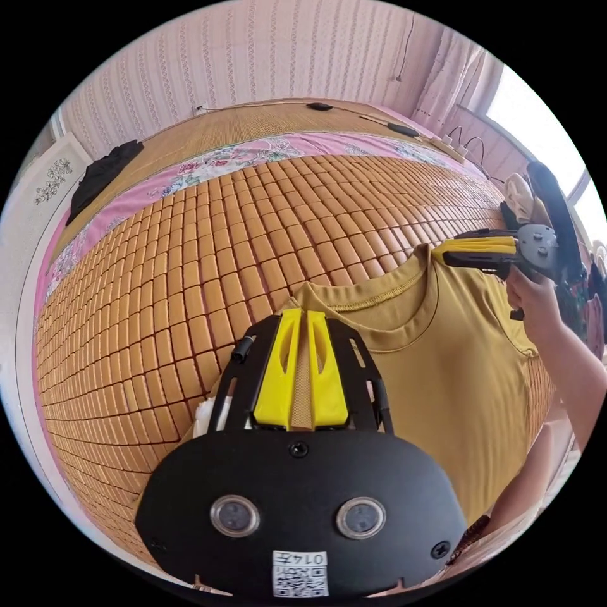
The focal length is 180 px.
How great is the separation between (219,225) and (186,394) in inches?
9.19

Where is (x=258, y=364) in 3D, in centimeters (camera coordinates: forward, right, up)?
(7.9, -2.2, -2.6)

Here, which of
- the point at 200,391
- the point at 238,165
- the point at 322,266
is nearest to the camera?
the point at 200,391

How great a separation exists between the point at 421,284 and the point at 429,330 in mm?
66

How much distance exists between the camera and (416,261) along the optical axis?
226 millimetres

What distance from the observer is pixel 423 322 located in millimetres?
201

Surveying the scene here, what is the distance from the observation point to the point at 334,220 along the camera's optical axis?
0.798ft

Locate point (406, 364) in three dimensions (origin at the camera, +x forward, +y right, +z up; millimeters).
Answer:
(183, 117, -64)

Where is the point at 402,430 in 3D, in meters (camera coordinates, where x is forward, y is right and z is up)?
(0.156, 0.110, -0.136)

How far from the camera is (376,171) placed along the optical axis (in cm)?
31.7

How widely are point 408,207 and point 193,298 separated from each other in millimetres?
390

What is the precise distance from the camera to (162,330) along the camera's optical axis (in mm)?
174

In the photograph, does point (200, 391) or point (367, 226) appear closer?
point (200, 391)

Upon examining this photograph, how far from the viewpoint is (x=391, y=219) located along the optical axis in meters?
0.256

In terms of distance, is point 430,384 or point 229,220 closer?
point 430,384

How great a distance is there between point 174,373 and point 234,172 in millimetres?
376

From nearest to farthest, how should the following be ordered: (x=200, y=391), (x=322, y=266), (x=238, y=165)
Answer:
(x=200, y=391) → (x=322, y=266) → (x=238, y=165)

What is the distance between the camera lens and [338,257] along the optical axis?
0.222 m

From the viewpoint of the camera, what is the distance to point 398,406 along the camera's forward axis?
6.54 inches

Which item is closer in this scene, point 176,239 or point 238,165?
point 176,239

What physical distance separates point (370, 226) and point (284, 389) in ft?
0.864

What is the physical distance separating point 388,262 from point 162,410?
1.117ft

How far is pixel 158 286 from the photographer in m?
0.192
